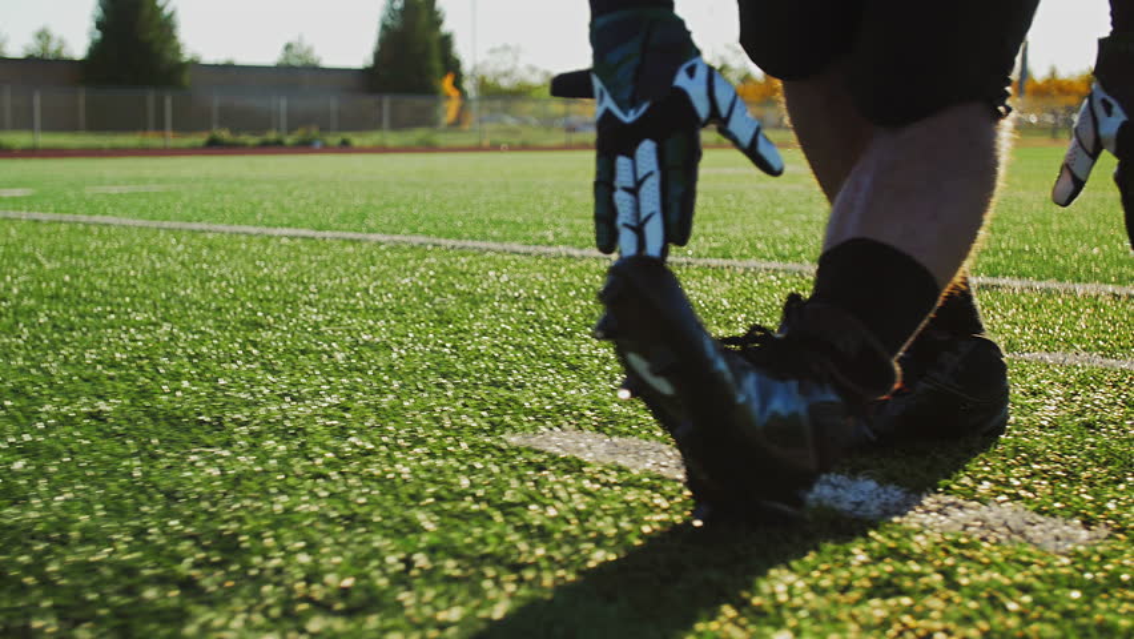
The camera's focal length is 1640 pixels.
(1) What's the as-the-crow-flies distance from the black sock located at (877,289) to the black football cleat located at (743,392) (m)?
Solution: 0.18 metres
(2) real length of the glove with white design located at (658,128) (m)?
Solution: 0.20 metres
